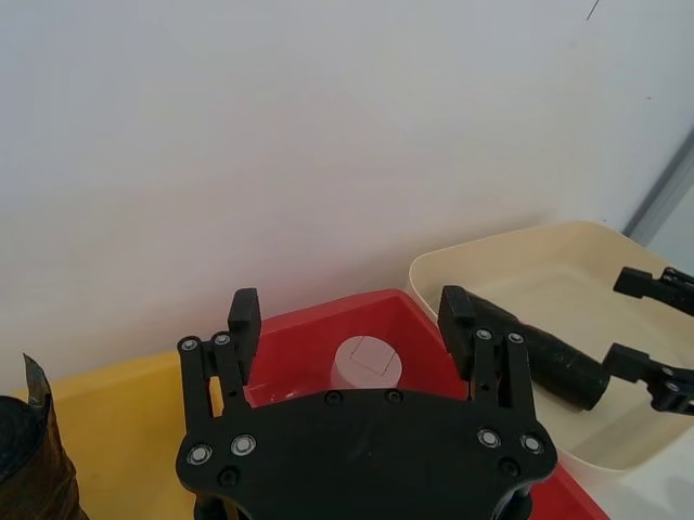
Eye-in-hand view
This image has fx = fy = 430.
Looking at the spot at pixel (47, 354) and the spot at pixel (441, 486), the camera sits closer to the spot at pixel (441, 486).
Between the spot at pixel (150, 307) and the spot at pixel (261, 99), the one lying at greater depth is the spot at pixel (150, 307).
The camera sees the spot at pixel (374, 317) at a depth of 16.0 inches.
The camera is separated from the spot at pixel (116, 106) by 9.4 inches.
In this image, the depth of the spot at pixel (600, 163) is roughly 22.3 inches.
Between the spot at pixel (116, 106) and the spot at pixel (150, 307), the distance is 6.2 inches.
